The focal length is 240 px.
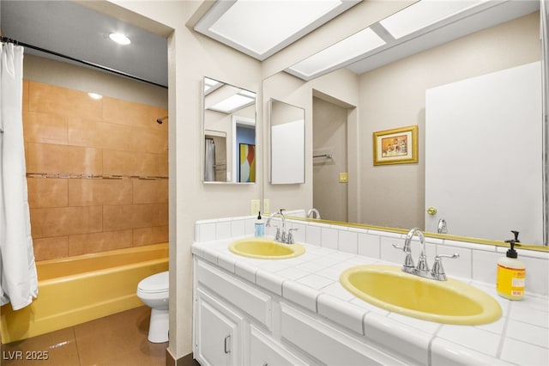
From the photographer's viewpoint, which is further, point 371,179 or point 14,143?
point 14,143

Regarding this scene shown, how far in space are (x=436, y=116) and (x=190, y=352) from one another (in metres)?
1.94

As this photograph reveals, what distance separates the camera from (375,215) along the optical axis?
1287 mm

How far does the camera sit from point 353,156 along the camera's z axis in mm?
1380

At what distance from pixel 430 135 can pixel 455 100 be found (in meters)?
0.16

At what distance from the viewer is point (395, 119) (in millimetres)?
1219

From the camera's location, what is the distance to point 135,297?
7.84 feet

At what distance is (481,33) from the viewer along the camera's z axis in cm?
98

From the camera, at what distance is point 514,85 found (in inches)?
35.8

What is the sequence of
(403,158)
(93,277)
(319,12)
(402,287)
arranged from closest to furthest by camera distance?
(402,287) → (403,158) → (319,12) → (93,277)

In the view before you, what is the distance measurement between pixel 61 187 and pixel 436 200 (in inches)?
127

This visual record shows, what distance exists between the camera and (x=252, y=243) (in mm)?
1615

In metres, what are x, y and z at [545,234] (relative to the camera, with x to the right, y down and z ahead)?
(0.96, 0.18, 0.86)

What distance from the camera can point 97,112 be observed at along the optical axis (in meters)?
2.70

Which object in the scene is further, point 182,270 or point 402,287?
point 182,270

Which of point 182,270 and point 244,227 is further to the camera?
point 244,227

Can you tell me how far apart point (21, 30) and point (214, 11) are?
1.81 m

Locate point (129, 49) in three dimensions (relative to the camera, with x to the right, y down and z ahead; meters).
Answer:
(-1.36, -1.25, 2.27)

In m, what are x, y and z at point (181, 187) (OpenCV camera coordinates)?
(-0.59, 0.03, 1.53)

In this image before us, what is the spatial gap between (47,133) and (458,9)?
3.35 m

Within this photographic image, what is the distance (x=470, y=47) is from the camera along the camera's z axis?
997 mm

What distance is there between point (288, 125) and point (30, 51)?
8.35ft

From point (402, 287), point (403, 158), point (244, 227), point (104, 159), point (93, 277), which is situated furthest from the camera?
point (104, 159)
